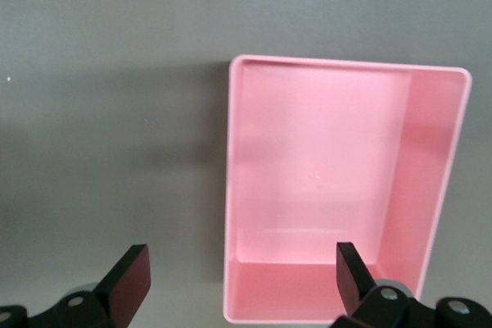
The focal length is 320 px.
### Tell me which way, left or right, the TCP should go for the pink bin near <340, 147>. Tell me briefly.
The lateral correction needed for the pink bin near <340, 147> is to the right.

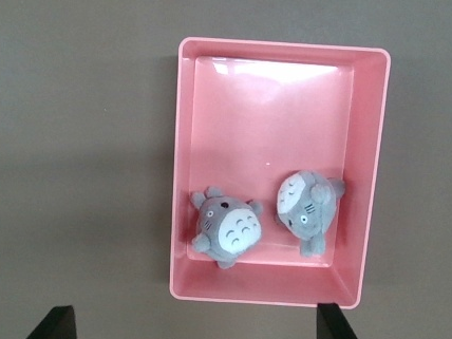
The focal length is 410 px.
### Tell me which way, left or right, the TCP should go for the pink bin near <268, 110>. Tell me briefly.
The lateral correction needed for the pink bin near <268, 110> is to the right.

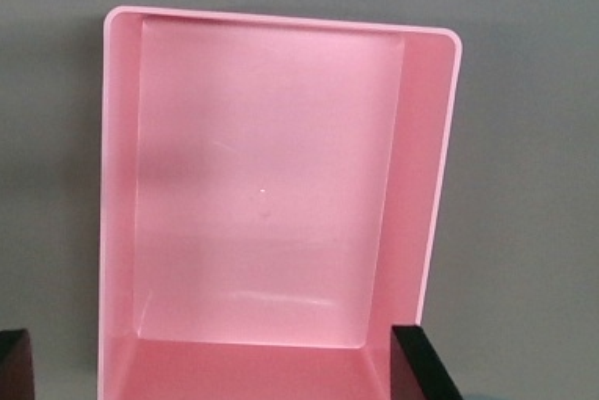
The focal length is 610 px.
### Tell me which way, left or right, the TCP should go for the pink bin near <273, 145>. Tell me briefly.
The lateral correction needed for the pink bin near <273, 145> is to the right.

